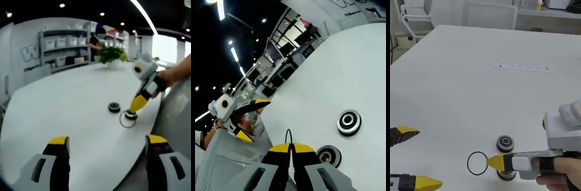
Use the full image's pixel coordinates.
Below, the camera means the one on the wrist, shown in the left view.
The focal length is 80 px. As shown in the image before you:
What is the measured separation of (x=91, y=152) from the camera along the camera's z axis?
166 millimetres

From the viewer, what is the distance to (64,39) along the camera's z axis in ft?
5.796

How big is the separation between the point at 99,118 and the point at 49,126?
7.00 inches

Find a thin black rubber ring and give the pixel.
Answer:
(127,120)

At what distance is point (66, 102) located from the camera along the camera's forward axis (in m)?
0.372

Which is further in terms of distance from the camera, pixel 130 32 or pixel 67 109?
pixel 130 32

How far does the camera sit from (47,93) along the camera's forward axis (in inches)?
19.30

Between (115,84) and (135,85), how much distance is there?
0.423 ft

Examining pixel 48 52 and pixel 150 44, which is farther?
pixel 150 44

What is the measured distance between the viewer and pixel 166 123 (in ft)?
0.658

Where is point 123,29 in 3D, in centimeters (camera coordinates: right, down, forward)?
(133.9, -353.1, 334.0)

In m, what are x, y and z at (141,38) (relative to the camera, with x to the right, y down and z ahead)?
(1.111, -1.496, 1.572)

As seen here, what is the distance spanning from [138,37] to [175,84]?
214.3 cm

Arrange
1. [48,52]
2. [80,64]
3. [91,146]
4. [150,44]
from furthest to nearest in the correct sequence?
[150,44], [80,64], [48,52], [91,146]

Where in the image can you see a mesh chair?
(190, 119)

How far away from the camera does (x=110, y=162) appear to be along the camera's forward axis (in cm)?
13.7

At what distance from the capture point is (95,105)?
0.336 metres

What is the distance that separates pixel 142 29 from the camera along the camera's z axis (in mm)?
3383

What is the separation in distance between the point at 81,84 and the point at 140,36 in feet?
18.230
